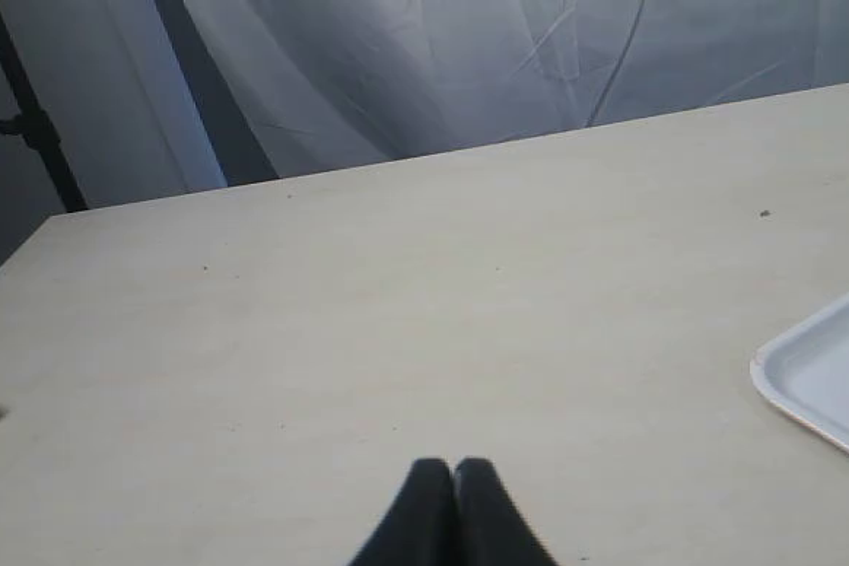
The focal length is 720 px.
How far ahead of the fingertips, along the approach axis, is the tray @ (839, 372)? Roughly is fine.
21 centimetres in the pointing direction.
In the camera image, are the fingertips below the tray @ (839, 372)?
Yes.
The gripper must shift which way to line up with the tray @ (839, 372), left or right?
Looks like right.
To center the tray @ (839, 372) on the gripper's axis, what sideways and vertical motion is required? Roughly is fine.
It's 19 centimetres to the right and 7 centimetres down in the gripper's frame.
